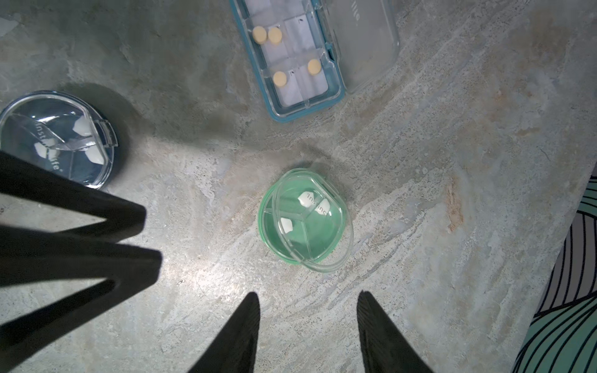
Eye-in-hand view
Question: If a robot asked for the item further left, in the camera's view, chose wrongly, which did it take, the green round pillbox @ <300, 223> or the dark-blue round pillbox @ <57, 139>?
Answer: the green round pillbox

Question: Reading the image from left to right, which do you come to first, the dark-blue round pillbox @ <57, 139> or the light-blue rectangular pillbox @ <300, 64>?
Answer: the dark-blue round pillbox

